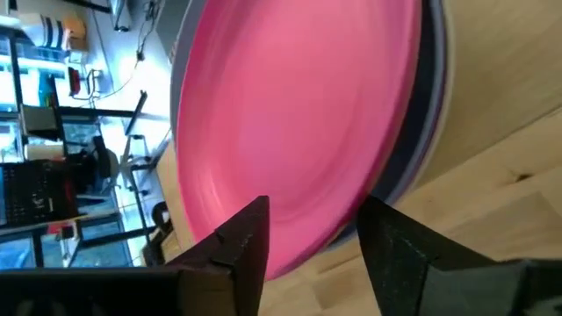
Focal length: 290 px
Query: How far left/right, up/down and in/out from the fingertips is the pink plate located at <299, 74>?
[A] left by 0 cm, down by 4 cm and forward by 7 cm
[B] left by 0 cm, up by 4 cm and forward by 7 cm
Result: B
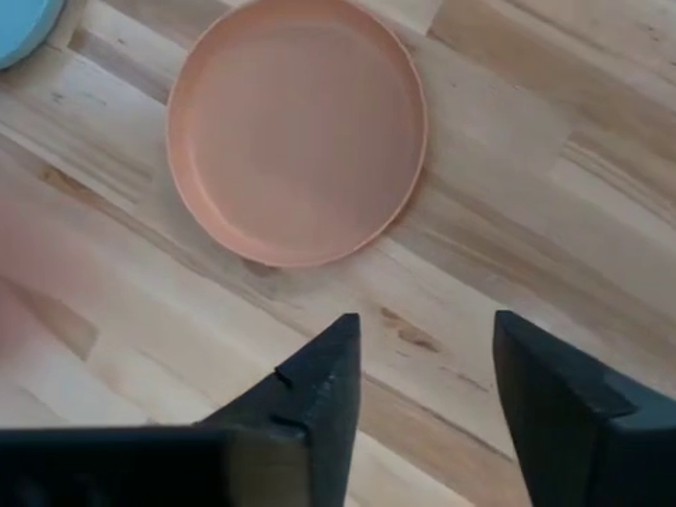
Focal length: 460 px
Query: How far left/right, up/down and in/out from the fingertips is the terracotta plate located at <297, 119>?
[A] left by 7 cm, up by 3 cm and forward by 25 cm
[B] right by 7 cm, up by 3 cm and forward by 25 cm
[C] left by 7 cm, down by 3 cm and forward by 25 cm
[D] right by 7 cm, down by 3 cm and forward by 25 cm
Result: A
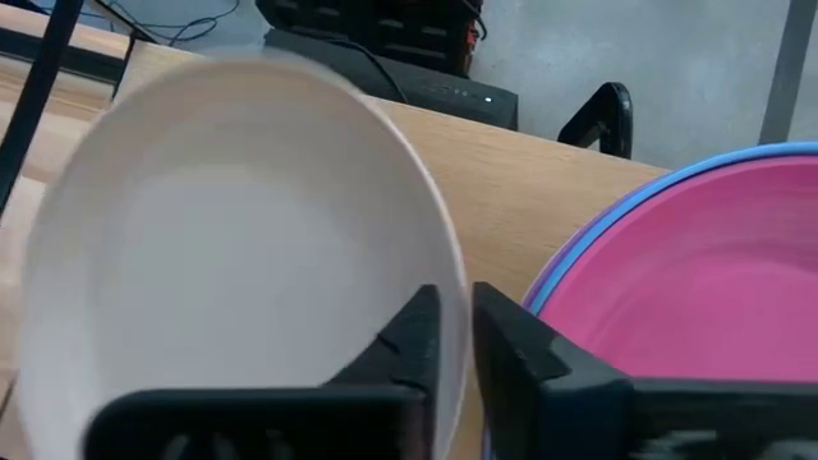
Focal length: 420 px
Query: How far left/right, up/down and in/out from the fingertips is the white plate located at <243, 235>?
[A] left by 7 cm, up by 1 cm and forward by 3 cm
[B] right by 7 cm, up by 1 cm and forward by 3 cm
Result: A
